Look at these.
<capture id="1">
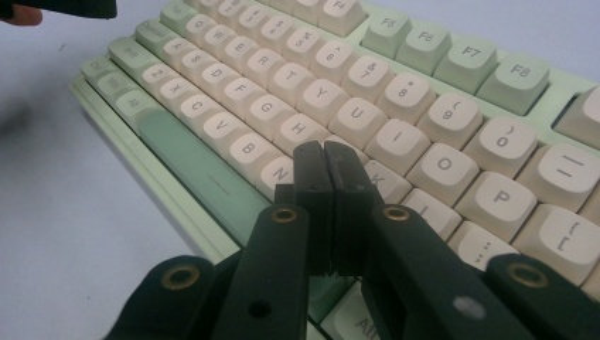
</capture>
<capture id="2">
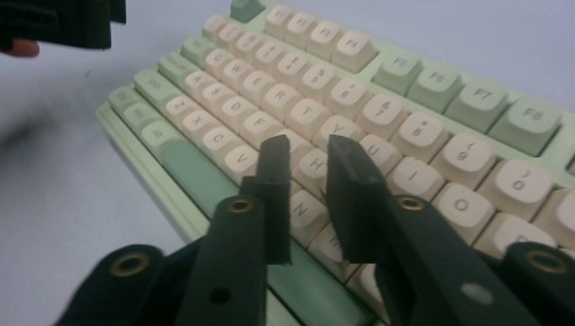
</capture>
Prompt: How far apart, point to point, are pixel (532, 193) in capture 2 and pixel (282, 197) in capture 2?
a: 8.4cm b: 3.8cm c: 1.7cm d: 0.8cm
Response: a

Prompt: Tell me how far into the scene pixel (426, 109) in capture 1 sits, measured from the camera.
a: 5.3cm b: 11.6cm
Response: b

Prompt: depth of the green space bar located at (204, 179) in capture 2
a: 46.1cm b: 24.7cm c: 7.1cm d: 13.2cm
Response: d

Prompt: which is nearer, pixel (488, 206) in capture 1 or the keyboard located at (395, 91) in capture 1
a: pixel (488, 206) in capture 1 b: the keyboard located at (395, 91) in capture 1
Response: a

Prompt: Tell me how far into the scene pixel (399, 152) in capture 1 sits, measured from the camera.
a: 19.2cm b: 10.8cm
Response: b

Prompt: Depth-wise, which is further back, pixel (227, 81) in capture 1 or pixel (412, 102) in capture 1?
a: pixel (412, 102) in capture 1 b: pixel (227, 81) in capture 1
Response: b

